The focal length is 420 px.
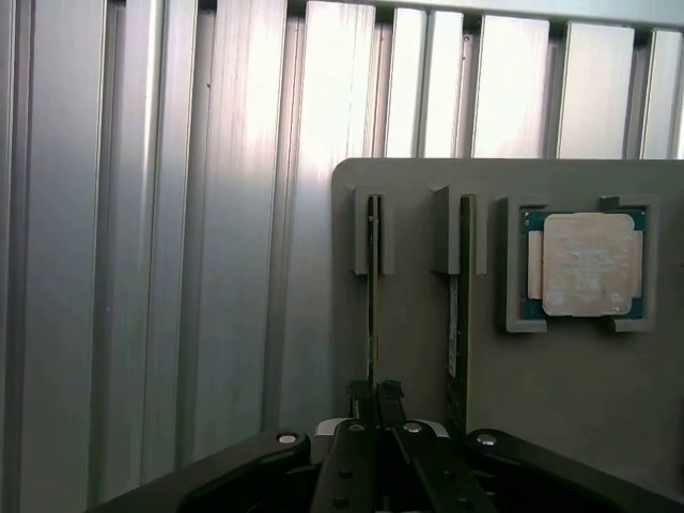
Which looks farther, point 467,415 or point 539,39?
point 539,39

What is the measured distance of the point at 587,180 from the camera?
187 mm

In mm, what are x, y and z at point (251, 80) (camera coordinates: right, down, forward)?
(-40, -82, 190)

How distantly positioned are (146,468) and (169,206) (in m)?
0.123

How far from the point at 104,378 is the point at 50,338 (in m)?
0.030

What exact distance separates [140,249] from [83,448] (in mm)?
97

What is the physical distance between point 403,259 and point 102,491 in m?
0.178

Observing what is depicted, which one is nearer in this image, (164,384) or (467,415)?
(467,415)

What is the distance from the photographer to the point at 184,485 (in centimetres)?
8.1

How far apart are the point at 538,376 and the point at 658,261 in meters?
0.076

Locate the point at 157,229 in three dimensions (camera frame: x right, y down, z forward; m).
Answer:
(-0.083, -0.015, 0.191)

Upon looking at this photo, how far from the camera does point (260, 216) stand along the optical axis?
0.629 ft

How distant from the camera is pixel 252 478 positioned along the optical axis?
3.52 inches

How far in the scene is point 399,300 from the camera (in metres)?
0.186

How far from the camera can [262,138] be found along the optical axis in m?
0.191

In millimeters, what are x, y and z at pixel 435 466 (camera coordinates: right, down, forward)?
(19, 42, 86)

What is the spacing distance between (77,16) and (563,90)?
22.2 centimetres

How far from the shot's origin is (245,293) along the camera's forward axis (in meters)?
0.193

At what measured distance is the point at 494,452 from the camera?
9.4 centimetres

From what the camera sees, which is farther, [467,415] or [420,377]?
[420,377]

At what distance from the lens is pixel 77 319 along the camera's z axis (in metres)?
0.191
